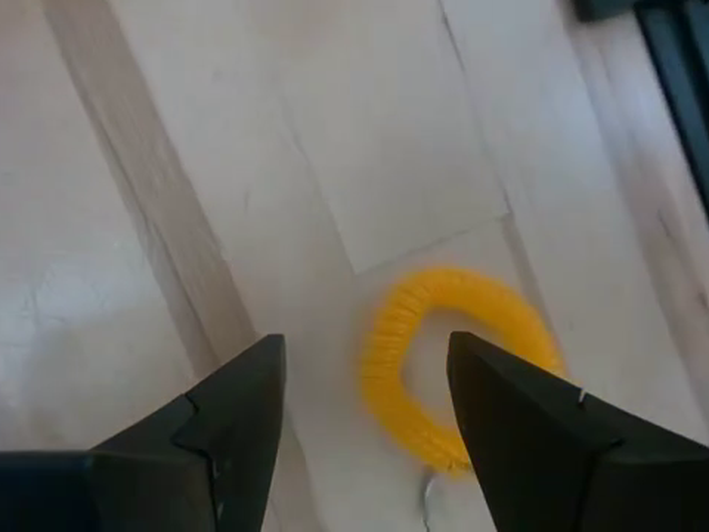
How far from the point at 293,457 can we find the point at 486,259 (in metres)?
0.069

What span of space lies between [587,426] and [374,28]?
0.329 feet

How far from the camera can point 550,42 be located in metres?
0.129

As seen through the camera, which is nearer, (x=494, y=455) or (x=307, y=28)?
(x=494, y=455)

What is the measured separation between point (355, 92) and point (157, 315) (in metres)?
0.071

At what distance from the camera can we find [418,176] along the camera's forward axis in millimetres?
121

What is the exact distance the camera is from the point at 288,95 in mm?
115

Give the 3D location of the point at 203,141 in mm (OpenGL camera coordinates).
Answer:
(-36, 29, -110)

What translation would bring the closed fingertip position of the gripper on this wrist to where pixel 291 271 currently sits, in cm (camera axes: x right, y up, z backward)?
(-1.9, 1.9, -0.5)

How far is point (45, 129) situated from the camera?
103 mm

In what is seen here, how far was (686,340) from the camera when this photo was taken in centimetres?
13.7

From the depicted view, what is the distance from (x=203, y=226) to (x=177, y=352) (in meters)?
0.030

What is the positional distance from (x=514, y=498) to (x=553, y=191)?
81 millimetres

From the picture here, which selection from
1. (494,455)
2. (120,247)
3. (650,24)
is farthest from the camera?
(650,24)

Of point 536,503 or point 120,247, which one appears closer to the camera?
point 536,503

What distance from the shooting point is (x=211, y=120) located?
0.111m

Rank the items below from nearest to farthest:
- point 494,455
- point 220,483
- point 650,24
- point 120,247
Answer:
1. point 220,483
2. point 494,455
3. point 120,247
4. point 650,24

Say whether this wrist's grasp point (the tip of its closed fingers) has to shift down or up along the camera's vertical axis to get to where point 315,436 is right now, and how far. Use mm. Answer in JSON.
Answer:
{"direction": "down", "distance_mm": 21}

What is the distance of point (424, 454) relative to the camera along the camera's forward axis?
11.7cm

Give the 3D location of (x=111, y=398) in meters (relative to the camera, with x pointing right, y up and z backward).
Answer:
(-0.056, -0.030, -0.106)

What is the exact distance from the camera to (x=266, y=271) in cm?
11.3

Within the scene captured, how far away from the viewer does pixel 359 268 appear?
0.118 metres

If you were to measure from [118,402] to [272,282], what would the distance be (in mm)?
44

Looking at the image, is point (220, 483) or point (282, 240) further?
point (282, 240)

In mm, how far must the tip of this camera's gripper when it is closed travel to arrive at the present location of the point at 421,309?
18

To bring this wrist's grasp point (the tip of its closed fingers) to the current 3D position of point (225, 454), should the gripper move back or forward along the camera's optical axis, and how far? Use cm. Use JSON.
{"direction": "back", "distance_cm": 4.8}

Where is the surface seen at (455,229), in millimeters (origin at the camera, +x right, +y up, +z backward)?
(25, 9, -123)
